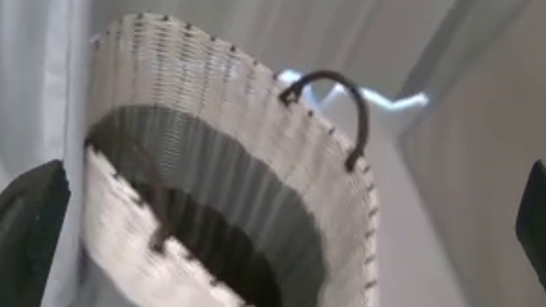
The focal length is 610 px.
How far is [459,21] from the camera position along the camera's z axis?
1.568 m

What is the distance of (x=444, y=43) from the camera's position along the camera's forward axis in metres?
1.623

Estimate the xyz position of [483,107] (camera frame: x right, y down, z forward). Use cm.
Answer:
(48.8, -10.5, 143.1)

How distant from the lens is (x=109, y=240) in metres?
0.649

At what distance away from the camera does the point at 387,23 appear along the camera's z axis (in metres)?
1.541

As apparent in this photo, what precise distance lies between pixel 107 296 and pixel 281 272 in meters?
0.327

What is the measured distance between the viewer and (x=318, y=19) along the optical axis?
1506mm

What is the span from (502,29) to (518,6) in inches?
2.79

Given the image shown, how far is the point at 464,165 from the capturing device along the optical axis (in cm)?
144.7

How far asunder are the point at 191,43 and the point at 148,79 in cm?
8.8

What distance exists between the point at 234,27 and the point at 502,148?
68.1 cm

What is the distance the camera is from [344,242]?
0.816 metres

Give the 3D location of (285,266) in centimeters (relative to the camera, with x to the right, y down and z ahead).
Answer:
(1.9, 17.9, 94.8)

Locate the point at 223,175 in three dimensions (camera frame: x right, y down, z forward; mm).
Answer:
(-81, 36, 991)

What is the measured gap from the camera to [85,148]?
1.949ft

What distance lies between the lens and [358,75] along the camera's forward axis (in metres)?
1.671

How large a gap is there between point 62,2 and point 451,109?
122.6cm

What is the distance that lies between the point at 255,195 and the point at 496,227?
2.086 feet
